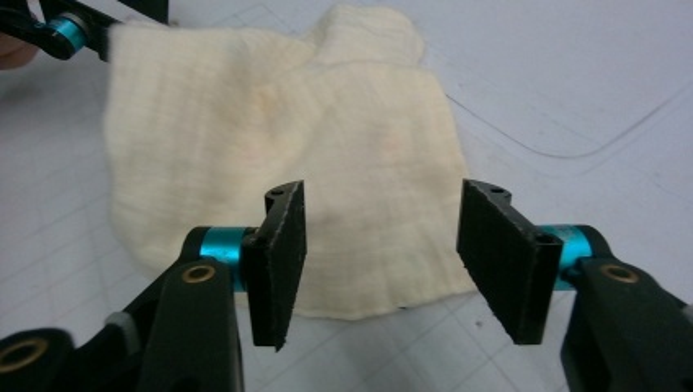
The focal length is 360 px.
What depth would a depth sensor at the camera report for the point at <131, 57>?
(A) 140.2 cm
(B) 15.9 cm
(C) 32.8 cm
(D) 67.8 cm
(B)
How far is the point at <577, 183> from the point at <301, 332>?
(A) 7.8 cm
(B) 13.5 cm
(B)
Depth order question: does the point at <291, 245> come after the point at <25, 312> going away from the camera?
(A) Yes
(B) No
(B)
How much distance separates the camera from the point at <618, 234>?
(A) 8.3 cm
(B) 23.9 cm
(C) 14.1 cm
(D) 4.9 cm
(C)
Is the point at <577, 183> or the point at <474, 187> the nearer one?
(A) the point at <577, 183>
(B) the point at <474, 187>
(B)
